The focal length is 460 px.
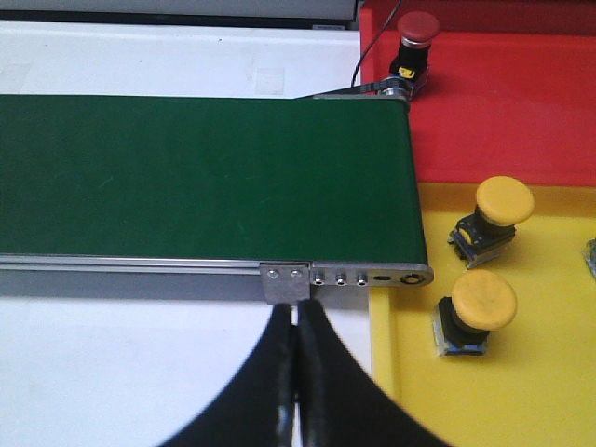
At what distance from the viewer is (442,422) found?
1.016 ft

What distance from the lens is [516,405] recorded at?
314mm

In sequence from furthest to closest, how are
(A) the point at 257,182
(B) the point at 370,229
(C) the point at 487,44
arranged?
1. (C) the point at 487,44
2. (A) the point at 257,182
3. (B) the point at 370,229

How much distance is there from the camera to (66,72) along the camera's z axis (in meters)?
0.507

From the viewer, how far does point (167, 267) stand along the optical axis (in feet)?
1.008

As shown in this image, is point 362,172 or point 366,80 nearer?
point 362,172

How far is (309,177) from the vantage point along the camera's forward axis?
33.6 cm

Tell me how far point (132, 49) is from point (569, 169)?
46.9 cm

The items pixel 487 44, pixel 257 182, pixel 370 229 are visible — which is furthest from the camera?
pixel 487 44

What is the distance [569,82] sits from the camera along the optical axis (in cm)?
48.0

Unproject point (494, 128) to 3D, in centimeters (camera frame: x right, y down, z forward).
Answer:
(19.3, -8.2, 44.8)

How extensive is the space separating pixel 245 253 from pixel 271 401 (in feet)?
0.766

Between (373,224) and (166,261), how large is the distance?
142 millimetres

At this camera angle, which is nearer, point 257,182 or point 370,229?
point 370,229

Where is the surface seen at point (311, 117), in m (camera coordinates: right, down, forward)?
(0.013, -0.076, 0.367)

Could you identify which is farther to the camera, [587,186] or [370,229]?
[587,186]

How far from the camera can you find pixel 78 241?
31.0 centimetres

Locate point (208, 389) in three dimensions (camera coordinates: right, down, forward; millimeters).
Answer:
(-61, 125, 326)

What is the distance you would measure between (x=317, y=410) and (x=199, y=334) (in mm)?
292

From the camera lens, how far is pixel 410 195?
0.326 meters

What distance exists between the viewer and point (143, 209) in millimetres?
323

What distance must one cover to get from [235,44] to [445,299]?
1.216 ft

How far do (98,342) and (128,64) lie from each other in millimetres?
312
